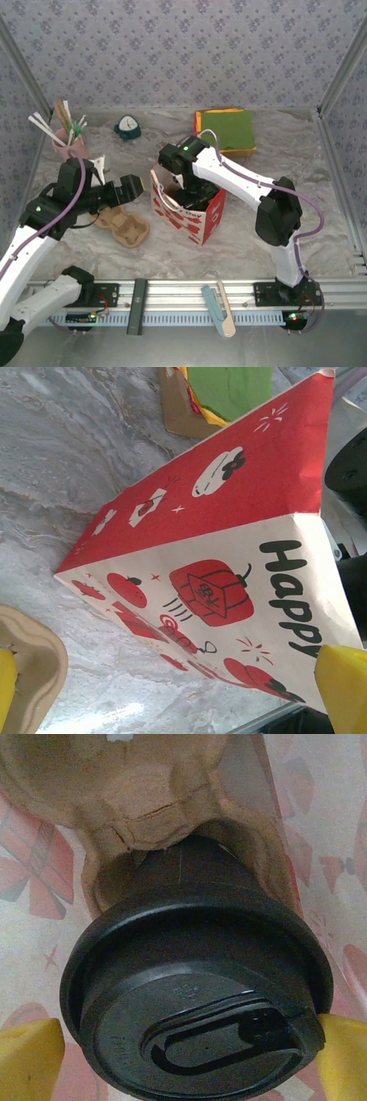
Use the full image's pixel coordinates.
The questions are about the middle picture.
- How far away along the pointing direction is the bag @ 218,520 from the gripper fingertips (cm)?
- 6.3 cm along the approach axis.
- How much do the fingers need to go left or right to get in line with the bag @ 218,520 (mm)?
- 25 mm right.
